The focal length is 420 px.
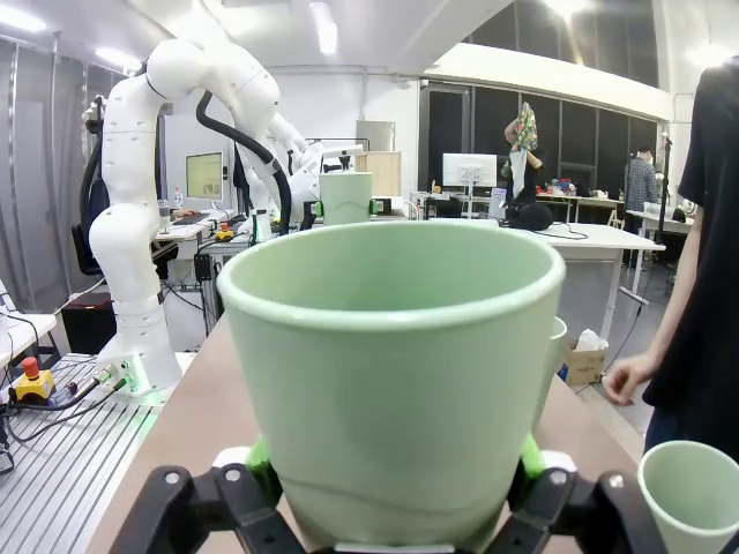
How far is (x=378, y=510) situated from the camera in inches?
3.18

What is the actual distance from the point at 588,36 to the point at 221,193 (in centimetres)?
543.8

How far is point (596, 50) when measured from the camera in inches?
181.29

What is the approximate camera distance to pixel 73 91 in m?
3.003

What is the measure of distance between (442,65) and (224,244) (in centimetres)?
442.0

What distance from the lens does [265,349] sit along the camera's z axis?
0.071 meters

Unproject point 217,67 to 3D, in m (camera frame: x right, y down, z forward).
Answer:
(-0.313, -0.478, 0.739)

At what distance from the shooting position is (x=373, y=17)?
10.625 feet

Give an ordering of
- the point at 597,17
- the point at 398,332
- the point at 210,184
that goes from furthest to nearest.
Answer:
the point at 597,17 > the point at 210,184 > the point at 398,332

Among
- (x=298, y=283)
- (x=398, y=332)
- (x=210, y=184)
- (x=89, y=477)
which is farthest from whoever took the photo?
(x=210, y=184)

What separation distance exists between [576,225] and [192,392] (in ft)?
7.454

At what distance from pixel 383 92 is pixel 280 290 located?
5971 millimetres

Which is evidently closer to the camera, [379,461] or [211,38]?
[379,461]

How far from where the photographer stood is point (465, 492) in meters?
0.081

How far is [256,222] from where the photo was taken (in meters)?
2.199

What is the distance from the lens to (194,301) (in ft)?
7.966

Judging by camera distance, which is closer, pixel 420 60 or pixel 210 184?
pixel 210 184

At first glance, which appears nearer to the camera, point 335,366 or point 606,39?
point 335,366

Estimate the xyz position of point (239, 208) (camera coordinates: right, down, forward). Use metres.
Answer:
(-1.078, -0.736, 3.337)

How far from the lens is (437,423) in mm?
70

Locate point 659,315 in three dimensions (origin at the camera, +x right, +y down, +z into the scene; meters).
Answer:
(2.806, 0.194, 3.284)

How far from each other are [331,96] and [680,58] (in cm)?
527.7

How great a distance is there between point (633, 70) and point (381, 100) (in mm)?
3931
